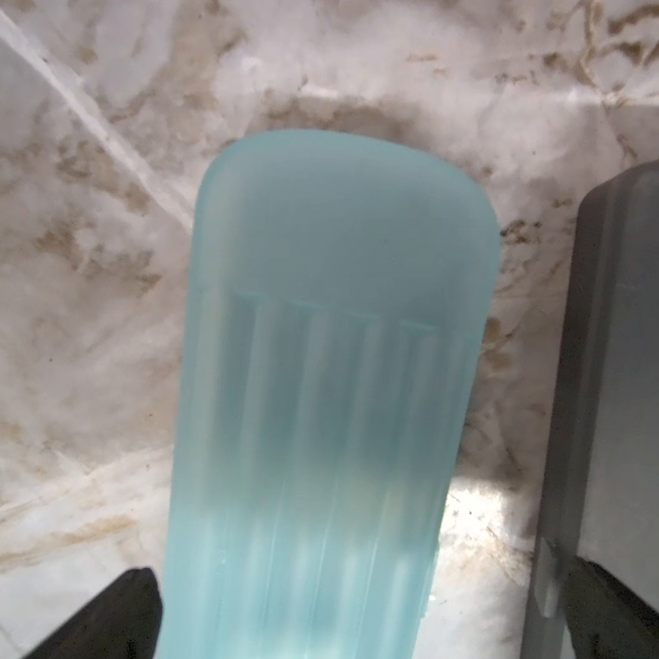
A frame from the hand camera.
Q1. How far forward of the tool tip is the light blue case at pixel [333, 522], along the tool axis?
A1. 2.0 centimeters

